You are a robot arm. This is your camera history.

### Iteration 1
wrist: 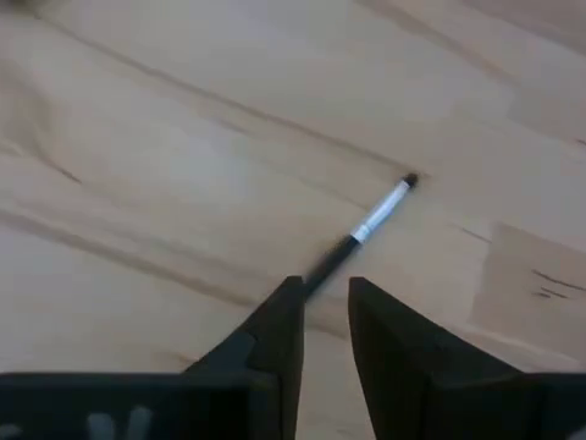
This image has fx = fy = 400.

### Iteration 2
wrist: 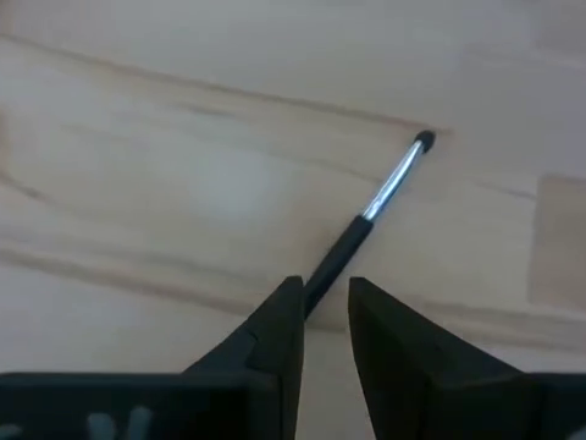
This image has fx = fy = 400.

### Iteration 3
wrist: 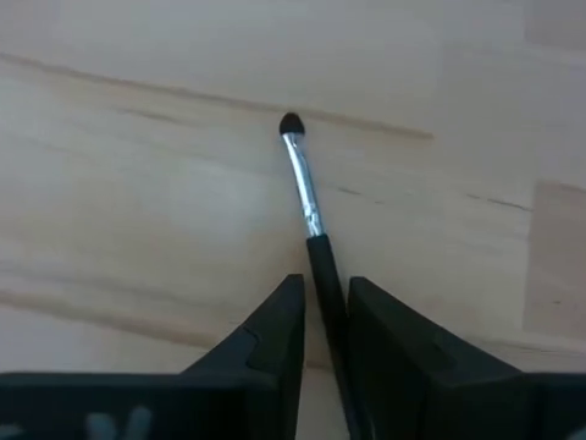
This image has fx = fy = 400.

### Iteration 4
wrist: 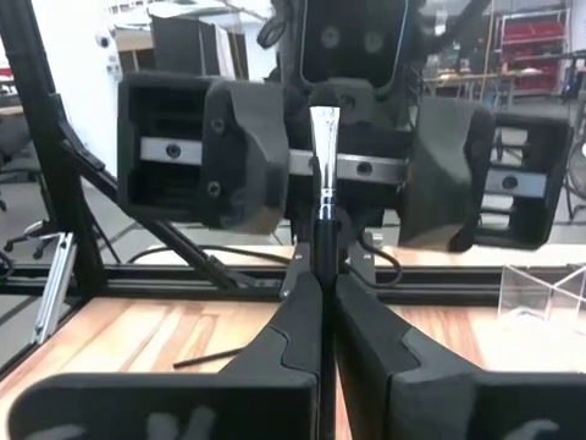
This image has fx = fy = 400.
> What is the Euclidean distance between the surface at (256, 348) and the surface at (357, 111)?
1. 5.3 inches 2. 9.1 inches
1.
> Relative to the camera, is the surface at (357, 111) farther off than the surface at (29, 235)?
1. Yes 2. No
2.
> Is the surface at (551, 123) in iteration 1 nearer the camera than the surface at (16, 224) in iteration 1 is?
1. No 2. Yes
1.
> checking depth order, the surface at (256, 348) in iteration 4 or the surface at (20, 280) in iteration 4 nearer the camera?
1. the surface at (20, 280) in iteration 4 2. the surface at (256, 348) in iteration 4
2.
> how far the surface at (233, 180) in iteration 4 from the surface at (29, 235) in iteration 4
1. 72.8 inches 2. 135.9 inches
2.
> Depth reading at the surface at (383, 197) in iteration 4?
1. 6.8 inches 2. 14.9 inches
1.
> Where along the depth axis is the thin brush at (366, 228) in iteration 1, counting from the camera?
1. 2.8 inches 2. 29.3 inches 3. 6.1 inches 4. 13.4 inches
3.
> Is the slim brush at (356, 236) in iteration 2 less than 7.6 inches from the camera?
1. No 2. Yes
2.
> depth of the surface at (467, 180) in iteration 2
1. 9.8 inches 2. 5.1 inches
2.
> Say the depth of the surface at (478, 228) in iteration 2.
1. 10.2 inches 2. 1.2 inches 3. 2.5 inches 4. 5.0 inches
4.
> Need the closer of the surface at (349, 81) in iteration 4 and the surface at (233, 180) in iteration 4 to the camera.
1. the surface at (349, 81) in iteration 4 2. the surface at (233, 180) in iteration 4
2.
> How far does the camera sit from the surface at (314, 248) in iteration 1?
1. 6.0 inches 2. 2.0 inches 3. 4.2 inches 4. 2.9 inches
1.
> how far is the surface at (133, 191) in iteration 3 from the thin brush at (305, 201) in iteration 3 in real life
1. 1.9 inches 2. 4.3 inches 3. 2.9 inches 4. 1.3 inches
1.
